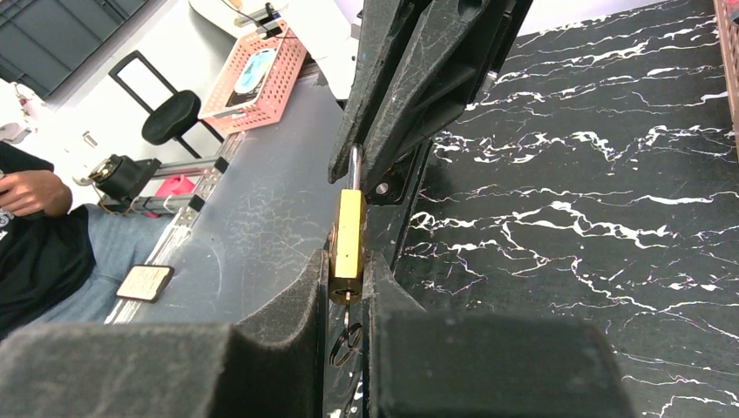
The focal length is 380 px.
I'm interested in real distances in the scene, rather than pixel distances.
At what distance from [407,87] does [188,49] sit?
247.0 centimetres

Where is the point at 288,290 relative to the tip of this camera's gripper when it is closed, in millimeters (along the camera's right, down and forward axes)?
(-14, 3, -51)

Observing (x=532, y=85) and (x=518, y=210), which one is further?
(x=532, y=85)

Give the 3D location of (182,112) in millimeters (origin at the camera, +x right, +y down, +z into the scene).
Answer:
(-875, -467, 1752)

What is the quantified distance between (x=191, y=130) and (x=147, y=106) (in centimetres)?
22.7

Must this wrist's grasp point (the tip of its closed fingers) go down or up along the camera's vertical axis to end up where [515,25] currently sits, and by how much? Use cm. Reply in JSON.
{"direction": "up", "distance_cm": 10.1}

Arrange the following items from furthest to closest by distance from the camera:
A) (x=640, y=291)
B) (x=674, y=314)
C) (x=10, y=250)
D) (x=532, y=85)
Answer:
1. (x=10, y=250)
2. (x=532, y=85)
3. (x=640, y=291)
4. (x=674, y=314)

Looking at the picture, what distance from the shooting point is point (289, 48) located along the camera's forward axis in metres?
0.917

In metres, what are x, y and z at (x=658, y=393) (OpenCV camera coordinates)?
(0.227, 0.142, 0.295)

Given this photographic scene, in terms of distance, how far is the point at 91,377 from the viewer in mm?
31

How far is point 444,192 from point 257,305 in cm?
32.0

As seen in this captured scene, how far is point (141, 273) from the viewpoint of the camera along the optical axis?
74.9 centimetres

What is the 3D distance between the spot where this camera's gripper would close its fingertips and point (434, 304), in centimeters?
30.3

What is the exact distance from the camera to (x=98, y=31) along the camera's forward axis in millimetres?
1900

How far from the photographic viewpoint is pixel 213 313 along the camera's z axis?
0.598m

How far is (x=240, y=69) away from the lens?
0.997 m

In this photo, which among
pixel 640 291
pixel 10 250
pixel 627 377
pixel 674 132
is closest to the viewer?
pixel 627 377

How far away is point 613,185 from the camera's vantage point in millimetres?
410

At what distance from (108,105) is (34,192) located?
1.346 m

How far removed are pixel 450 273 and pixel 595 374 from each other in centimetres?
42.1

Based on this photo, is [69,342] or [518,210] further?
[518,210]

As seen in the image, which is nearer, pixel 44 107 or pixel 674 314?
pixel 674 314

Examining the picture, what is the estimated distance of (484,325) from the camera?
0.034m

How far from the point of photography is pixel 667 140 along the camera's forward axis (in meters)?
0.409

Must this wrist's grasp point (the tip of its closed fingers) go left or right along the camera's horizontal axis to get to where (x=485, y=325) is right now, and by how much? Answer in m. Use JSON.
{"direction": "right", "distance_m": 0.018}

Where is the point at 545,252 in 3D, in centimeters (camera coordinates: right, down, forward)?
(18.7, 4.2, 40.3)

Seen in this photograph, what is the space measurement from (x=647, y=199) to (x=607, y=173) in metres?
0.051
